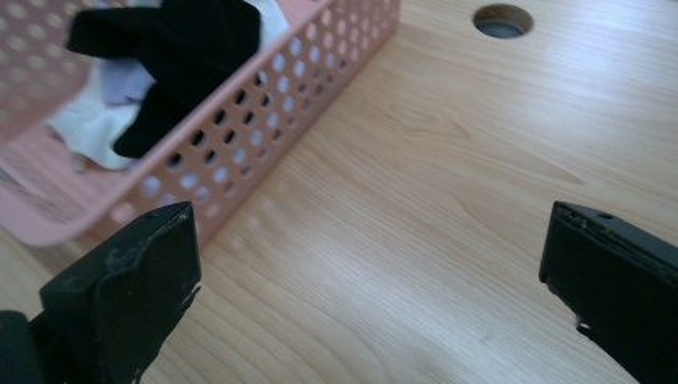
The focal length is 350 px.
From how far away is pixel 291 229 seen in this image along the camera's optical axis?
212mm

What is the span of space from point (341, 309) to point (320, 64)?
149 mm

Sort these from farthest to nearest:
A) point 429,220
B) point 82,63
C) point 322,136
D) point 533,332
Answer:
1. point 82,63
2. point 322,136
3. point 429,220
4. point 533,332

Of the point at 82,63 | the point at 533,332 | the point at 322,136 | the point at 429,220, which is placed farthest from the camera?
the point at 82,63

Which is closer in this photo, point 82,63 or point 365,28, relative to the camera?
point 365,28

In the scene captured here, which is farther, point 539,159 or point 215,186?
point 539,159

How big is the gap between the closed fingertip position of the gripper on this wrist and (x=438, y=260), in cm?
10.0

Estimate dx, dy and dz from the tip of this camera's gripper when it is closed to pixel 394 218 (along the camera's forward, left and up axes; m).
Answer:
(0.098, -0.025, -0.010)

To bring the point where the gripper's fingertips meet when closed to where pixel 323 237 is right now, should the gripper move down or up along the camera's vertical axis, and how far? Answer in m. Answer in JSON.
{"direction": "down", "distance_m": 0.021}

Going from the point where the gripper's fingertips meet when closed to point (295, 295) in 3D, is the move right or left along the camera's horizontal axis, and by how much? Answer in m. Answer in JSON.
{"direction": "left", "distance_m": 0.033}

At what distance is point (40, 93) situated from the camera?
0.873 feet

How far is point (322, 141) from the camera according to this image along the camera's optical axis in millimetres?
244

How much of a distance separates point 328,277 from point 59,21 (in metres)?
0.275

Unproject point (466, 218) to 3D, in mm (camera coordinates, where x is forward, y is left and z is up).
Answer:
(206, -76, -16)

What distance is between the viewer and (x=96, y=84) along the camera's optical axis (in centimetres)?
28.2

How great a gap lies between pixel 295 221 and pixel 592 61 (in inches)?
9.96

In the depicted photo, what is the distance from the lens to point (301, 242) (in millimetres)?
208

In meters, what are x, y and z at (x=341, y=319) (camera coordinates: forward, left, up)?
(0.183, -0.002, -0.067)

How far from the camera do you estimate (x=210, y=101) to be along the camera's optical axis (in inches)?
6.33

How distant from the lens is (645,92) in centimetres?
24.3

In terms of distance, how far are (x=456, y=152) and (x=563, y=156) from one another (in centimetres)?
6.7

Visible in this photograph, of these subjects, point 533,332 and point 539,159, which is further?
point 539,159

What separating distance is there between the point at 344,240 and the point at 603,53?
24.9 cm

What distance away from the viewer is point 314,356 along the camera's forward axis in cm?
17.6

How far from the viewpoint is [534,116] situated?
0.788 ft

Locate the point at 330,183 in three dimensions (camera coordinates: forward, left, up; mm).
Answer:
(227, 5, 5)

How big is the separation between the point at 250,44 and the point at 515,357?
10.78 inches
